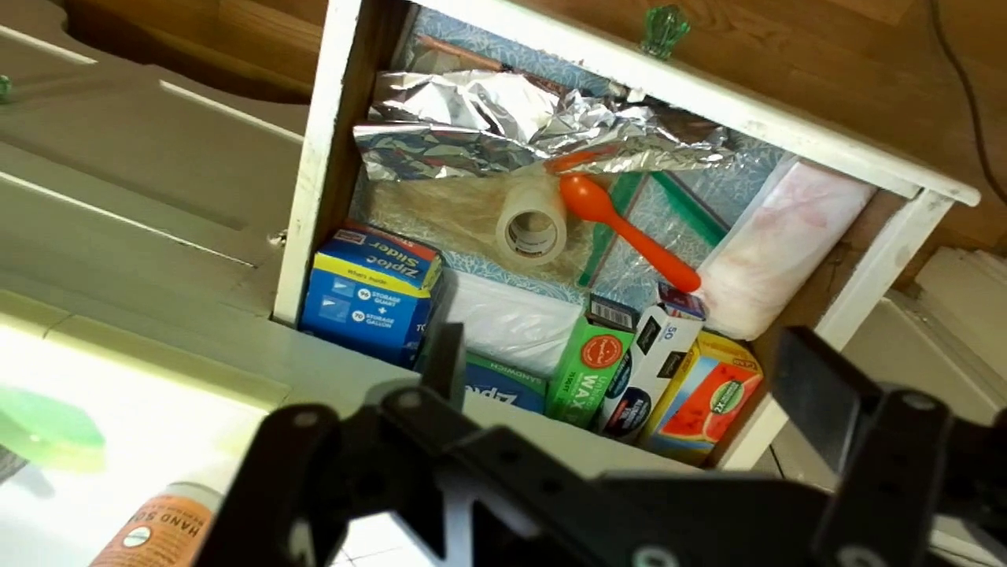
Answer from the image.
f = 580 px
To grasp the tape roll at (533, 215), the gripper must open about 2 inches.
